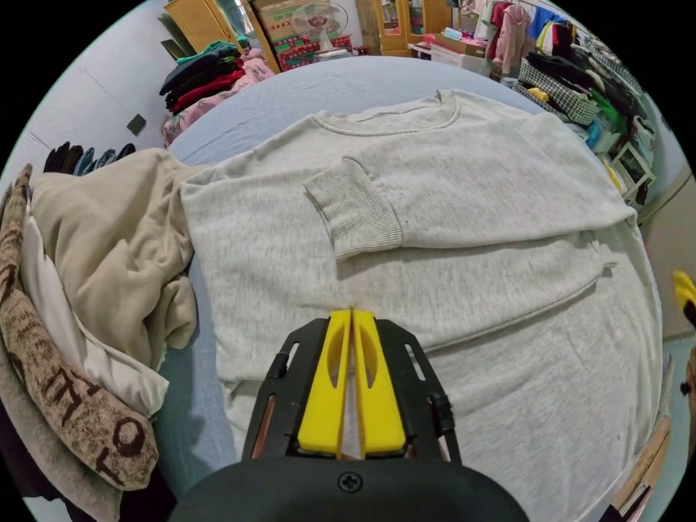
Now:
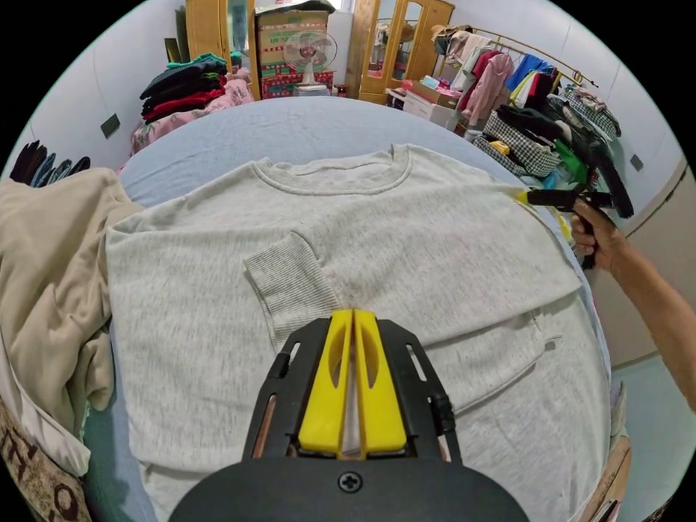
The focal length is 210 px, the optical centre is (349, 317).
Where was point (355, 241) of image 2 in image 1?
[425, 167]
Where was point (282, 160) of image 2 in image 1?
[338, 111]
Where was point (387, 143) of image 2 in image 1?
[433, 89]
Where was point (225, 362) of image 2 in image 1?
[321, 271]
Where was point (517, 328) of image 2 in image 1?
[577, 247]
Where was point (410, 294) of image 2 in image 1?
[481, 208]
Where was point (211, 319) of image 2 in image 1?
[303, 238]
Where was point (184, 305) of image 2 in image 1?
[274, 231]
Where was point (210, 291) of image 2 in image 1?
[298, 217]
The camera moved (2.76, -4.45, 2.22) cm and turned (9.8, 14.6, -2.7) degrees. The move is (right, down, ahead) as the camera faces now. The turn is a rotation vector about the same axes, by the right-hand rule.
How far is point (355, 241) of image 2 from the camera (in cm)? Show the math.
Same point in image 1: (425, 167)
Lens distortion: too large to triangulate
Depth ≈ 17.9 cm
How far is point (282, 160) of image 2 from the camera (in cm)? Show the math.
Same point in image 1: (338, 111)
Lens distortion: too large to triangulate
Depth ≈ 23.3 cm
